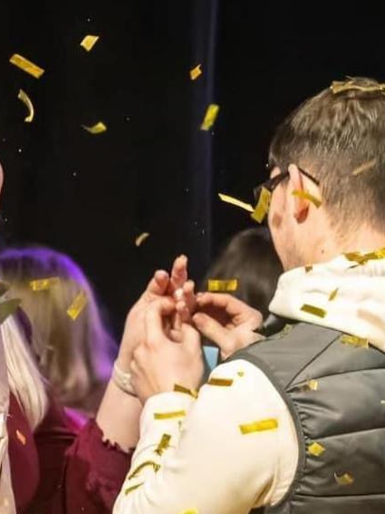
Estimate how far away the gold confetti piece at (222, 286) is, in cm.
524.6
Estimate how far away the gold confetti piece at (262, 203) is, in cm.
480.3
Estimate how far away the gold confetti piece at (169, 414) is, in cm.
472.0
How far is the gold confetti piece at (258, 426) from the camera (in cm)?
455.8
